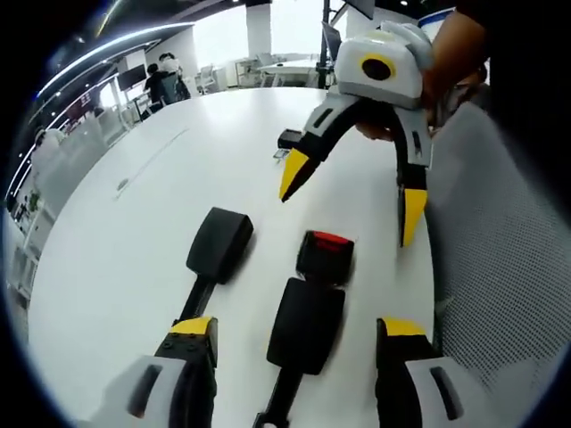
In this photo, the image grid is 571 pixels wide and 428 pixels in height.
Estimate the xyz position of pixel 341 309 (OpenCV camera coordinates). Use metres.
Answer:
(0.038, 0.066, 0.137)

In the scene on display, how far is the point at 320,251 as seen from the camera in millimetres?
170

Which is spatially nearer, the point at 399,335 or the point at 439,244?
the point at 399,335

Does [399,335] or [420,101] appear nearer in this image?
[399,335]

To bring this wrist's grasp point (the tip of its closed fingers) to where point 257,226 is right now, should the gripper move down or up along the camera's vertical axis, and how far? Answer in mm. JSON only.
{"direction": "up", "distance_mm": 59}

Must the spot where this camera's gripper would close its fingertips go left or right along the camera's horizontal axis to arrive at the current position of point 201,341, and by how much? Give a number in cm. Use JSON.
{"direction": "left", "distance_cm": 4.8}

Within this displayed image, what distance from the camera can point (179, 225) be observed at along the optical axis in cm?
22.3

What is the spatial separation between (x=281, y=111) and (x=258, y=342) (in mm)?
499

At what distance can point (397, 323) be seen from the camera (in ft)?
0.28

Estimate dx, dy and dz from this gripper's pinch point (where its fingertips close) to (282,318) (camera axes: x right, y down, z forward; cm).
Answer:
(-1.2, 1.3, 1.9)

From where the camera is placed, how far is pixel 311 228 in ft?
0.71

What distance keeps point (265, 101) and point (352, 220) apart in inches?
20.06

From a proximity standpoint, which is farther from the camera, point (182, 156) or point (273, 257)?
point (182, 156)

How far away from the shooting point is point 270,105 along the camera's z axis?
1.537ft

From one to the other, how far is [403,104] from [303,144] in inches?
4.15

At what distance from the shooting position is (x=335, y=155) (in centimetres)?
30.3

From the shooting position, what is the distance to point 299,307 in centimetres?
13.8

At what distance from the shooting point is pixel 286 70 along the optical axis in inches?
57.55

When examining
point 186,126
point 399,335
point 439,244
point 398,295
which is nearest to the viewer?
point 399,335

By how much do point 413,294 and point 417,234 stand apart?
3.26 inches

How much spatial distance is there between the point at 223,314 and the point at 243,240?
7.9 centimetres

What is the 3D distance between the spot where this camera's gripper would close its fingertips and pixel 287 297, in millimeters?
30

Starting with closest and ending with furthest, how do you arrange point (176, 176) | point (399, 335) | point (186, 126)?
point (399, 335) → point (176, 176) → point (186, 126)

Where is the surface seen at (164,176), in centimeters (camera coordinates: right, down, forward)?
(-24.5, -9.5, 28.9)

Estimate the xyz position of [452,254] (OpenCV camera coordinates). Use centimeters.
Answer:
(19.6, 3.4, 17.1)

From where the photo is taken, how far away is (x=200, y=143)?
35.1 centimetres

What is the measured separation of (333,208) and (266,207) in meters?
0.08
